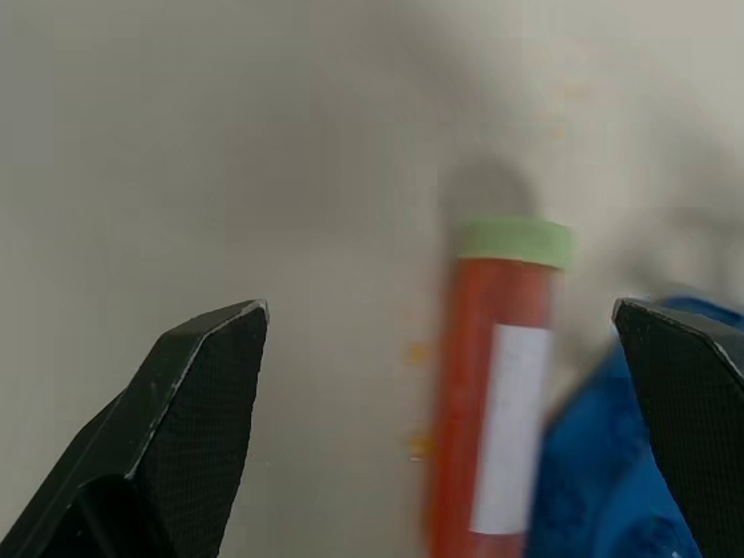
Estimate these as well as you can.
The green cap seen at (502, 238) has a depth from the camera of 0.154 m.
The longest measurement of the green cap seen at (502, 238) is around 0.035 m.
